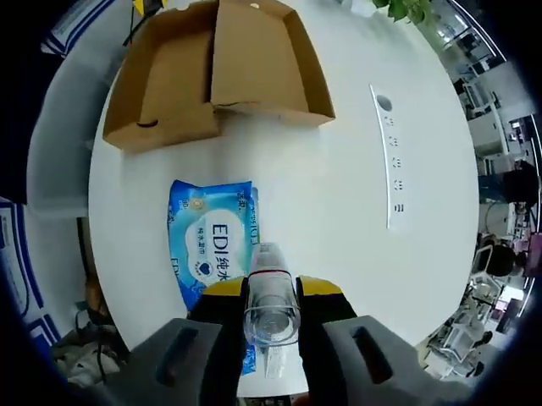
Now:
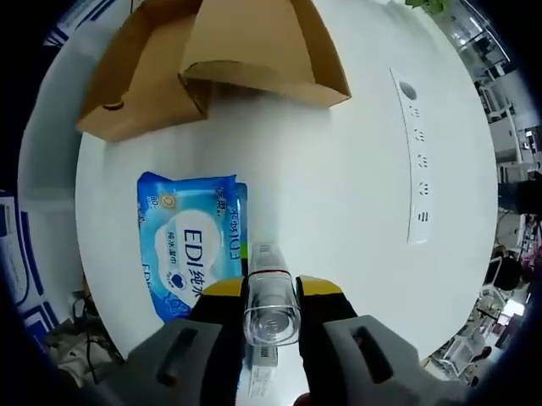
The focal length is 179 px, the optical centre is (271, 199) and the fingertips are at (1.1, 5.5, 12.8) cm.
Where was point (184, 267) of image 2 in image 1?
[211, 256]
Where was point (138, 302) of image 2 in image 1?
[163, 294]
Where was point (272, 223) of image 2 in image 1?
[273, 224]
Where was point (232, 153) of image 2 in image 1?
[243, 164]
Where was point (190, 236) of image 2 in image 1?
[218, 229]
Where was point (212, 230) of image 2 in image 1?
[236, 224]
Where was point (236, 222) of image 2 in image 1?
[255, 216]
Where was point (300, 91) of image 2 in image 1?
[295, 115]
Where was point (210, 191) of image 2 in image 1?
[233, 194]
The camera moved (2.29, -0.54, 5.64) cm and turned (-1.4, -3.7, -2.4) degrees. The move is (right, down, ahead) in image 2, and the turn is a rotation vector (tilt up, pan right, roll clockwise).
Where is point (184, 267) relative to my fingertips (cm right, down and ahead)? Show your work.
Match in image 1: (211, 256)
Lens distortion: too large to triangulate
Depth: about 15.0 cm
Right of the camera: about -8.5 cm
Down from the camera: about 6.6 cm
Offset = (right, down, depth) - fingertips = (-8.5, 6.6, 15.0) - (1.1, 5.5, 12.8) = (-9.6, 1.1, 2.2) cm
Between the fingers? no
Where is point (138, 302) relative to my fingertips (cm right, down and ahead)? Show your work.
Match in image 1: (163, 294)
Lens distortion: too large to triangulate
Depth: about 18.3 cm
Right of the camera: about -20.5 cm
Down from the camera: about 15.9 cm
Offset = (right, down, depth) - fingertips = (-20.5, 15.9, 18.3) - (1.1, 5.5, 12.8) = (-21.6, 10.4, 5.5) cm
Between the fingers? no
